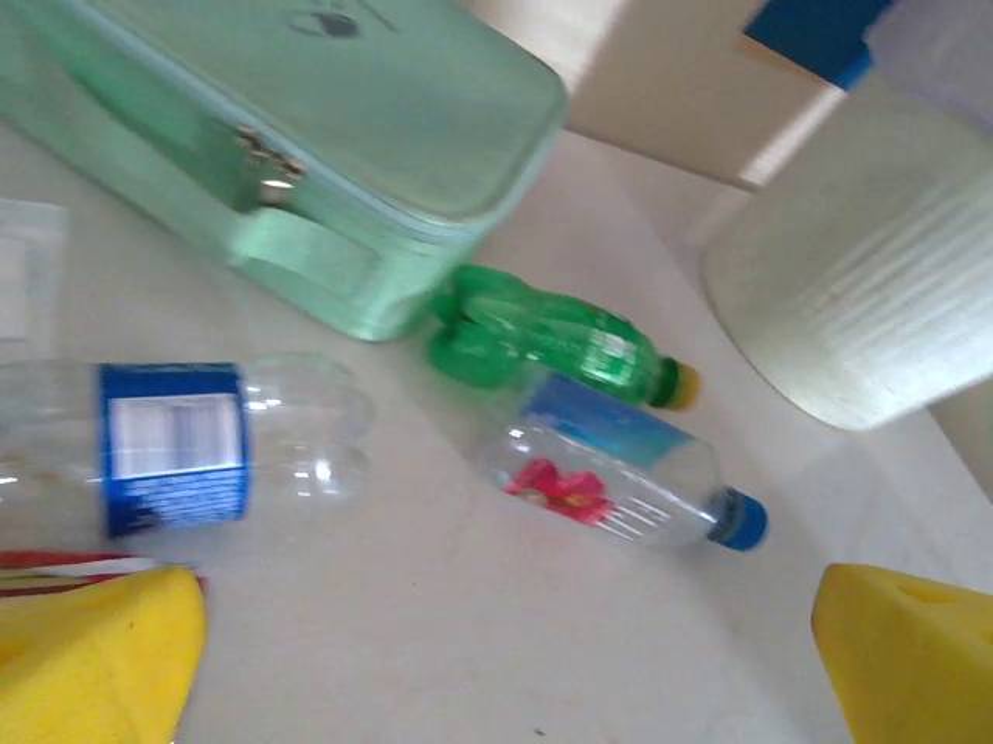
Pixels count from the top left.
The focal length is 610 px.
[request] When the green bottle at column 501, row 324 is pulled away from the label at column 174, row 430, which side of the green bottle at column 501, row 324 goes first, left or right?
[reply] right
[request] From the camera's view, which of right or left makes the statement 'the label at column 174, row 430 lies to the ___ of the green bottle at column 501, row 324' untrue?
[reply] right
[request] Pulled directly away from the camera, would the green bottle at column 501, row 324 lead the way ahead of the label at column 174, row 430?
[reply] yes
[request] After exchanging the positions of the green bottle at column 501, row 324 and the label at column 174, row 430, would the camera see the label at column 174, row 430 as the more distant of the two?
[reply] yes
